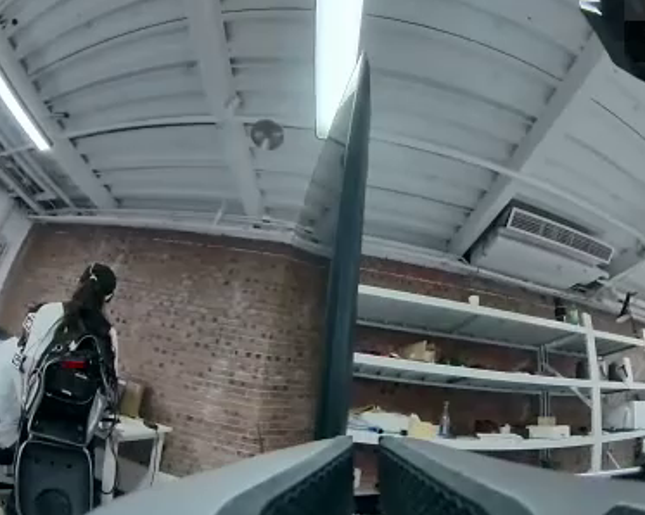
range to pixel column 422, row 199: 219.7 cm
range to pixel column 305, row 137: 196.5 cm
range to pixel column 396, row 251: 233.6 cm
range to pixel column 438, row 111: 154.1 cm
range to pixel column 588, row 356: 134.7 cm
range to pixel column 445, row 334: 198.9 cm
